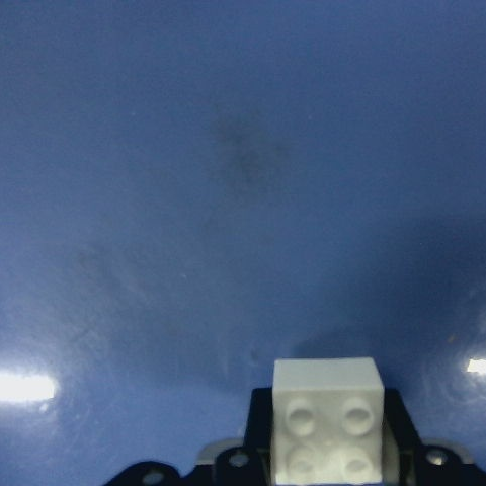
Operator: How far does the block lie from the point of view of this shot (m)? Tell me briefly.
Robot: Depth: 0.14 m.
